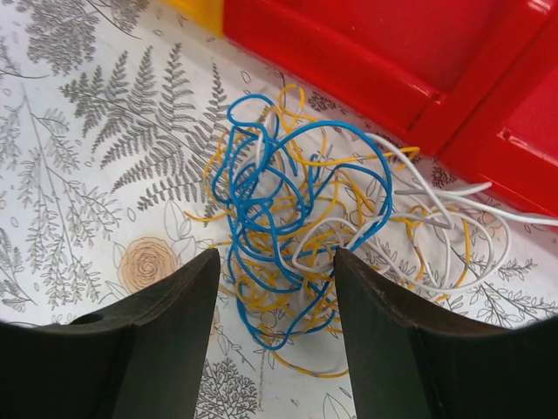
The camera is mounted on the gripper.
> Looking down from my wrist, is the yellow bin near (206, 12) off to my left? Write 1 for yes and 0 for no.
1
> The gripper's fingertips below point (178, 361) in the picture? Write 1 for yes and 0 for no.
0
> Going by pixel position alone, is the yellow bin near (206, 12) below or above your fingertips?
above
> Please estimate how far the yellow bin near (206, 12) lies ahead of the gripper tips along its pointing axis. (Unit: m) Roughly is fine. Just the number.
0.10
